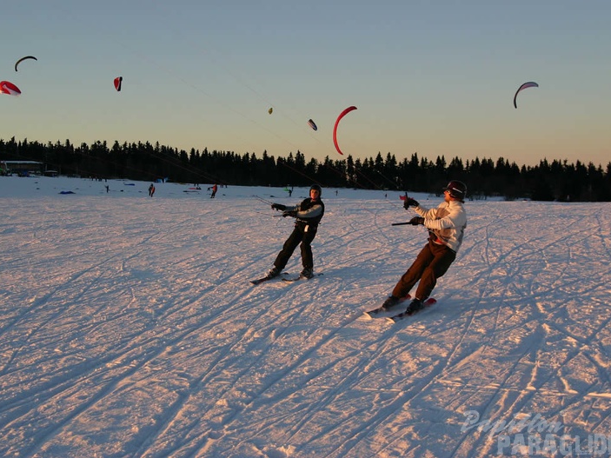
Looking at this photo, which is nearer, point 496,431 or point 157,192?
point 496,431

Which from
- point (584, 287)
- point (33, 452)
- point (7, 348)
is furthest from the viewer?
point (584, 287)

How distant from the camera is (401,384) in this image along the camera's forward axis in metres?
4.65

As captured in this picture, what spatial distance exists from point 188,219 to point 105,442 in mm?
17472

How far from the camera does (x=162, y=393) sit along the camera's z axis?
15.1 feet

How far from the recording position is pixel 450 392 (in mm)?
4455

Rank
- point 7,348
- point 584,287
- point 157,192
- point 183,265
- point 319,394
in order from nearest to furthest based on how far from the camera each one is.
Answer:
1. point 319,394
2. point 7,348
3. point 584,287
4. point 183,265
5. point 157,192

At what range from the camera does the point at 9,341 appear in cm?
610

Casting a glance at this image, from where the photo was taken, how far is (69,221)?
64.0 feet

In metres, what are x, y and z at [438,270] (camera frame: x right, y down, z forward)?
(1.72, 0.54, 6.72)

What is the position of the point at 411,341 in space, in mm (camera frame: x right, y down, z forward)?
(1181, 1259, 5778)

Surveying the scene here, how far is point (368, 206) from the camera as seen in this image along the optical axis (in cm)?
2843

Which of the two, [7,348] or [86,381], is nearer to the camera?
[86,381]

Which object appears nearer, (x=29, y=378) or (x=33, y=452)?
(x=33, y=452)

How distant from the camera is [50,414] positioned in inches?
165

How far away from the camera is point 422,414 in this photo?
4.08 metres

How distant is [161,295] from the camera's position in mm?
8357

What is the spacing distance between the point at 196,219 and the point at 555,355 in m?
17.1

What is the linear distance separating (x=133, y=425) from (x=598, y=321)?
5520 mm

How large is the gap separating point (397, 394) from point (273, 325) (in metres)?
2.47

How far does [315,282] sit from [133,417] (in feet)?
17.3

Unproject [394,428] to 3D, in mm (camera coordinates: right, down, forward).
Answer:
(660, 1489, 3862)

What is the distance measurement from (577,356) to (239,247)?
944 centimetres
